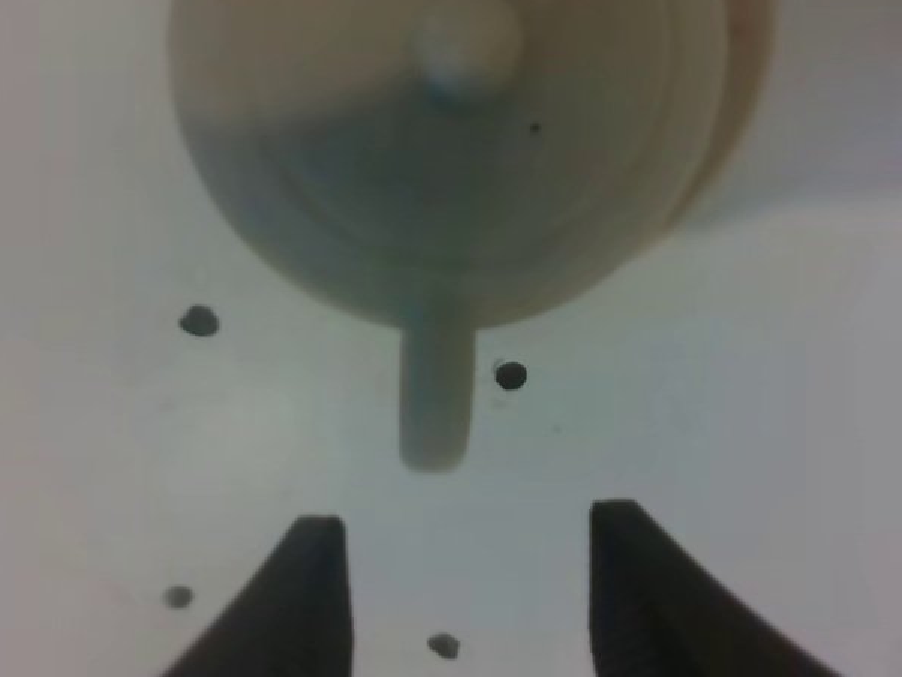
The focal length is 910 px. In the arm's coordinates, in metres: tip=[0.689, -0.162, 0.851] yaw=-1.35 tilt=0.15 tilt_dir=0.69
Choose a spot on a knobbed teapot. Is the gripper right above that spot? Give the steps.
Knobbed teapot: at (453, 155)
Where the gripper would land: (451, 348)
Offset right in the image ~ 0.000 m
Offset up in the image ~ 0.044 m
Image right, in the arm's axes = (cos(yaw), sin(yaw)) = (cos(-1.35), sin(-1.35)) = (0.219, -0.976)
Image up, in the arm's axes = (-sin(yaw), cos(yaw)) = (0.976, 0.219)
Move = offset right * image right + offset up * image up = 0.000 * (0.219, -0.976) + 0.044 * (0.976, 0.219) = (0.043, 0.010) m
New position = tip + move = (0.689, -0.162) + (0.043, 0.010) = (0.732, -0.152) m
Distance to move = sqrt(0.043**2 + 0.010**2) = 0.044 m
Lined up (within 0.02 m)? 0.044 >= 0.02, so no
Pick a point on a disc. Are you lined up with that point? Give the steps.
Disc: at (746, 93)
Where the gripper would land: (451, 348)
Offset right in the image ~ 0.061 m
Offset up in the image ~ 0.057 m
Image right, in the arm's axes = (cos(yaw), sin(yaw)) = (cos(-1.35), sin(-1.35)) = (0.219, -0.976)
Image up, in the arm's axes = (-sin(yaw), cos(yaw)) = (0.976, 0.219)
Move = offset right * image right + offset up * image up = 0.061 * (0.219, -0.976) + 0.057 * (0.976, 0.219) = (0.069, -0.047) m
New position = tip + move = (0.689, -0.162) + (0.069, -0.047) = (0.758, -0.209) m
Distance to move = sqrt(0.069**2 + (-0.047)**2) = 0.083 m
Lined up (within 0.02 m)? 0.083 >= 0.02, so no
